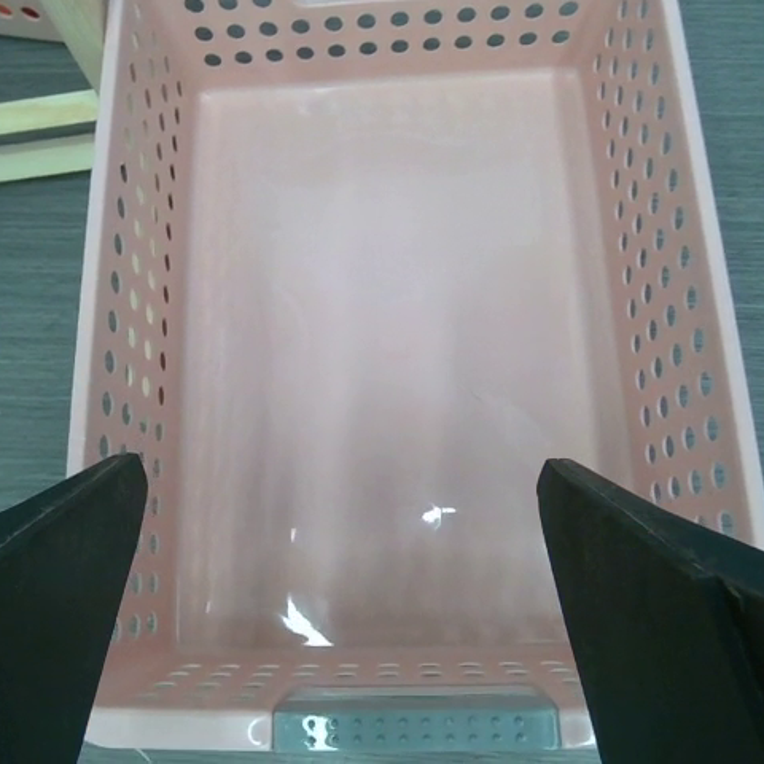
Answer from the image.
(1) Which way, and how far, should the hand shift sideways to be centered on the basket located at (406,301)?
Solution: 2.9 cm right
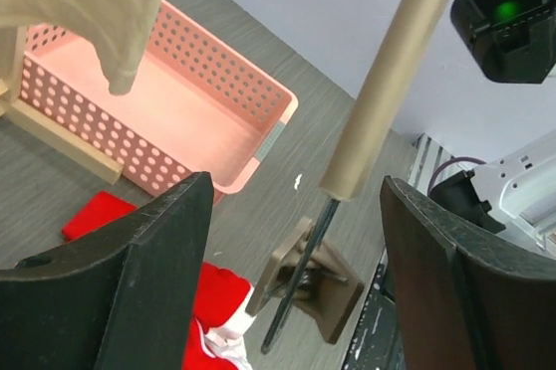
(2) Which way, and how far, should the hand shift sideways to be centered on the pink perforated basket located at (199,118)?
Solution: 13.2 cm left
